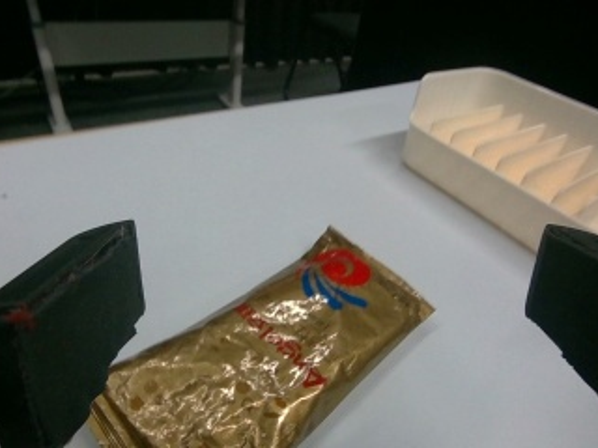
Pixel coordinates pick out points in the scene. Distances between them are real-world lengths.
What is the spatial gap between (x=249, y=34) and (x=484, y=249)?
7.520 ft

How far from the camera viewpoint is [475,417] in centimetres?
22.8

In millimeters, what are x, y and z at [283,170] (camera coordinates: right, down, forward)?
(-16, -53, 402)

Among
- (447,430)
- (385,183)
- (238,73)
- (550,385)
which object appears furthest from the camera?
(238,73)

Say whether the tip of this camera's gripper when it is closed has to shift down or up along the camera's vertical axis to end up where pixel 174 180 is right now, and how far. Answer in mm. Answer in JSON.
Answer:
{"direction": "up", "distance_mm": 47}

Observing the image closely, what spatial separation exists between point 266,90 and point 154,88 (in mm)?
590

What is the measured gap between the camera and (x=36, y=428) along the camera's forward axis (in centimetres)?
5.7

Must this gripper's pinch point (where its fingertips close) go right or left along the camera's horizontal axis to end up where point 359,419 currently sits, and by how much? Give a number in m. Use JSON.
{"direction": "right", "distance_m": 0.024}

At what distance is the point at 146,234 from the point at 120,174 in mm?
87

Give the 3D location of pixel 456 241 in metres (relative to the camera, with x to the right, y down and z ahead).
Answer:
(0.137, 0.015, 0.353)

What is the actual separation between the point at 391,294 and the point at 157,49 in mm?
1733

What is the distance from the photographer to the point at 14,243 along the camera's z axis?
27.8 cm

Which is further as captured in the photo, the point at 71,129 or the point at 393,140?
the point at 71,129

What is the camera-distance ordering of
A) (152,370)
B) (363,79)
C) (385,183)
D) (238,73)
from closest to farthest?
1. (152,370)
2. (385,183)
3. (363,79)
4. (238,73)

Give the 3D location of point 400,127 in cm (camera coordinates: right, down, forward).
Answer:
(13.2, -12.5, 52.7)

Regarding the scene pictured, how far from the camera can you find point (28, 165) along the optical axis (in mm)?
350

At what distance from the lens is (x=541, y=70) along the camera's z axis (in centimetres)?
93.3

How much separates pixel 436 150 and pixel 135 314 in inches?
14.35

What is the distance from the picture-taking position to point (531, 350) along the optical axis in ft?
0.890

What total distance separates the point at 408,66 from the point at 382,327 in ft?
4.233

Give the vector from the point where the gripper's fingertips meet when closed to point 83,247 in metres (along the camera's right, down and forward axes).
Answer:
(-0.048, -0.003, -0.041)

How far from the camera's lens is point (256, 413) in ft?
0.614

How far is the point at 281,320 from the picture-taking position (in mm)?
227

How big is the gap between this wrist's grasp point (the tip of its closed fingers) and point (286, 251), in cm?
20.1

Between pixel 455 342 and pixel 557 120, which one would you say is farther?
pixel 557 120

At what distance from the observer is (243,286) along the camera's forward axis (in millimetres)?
279

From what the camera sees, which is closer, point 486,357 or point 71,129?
point 486,357
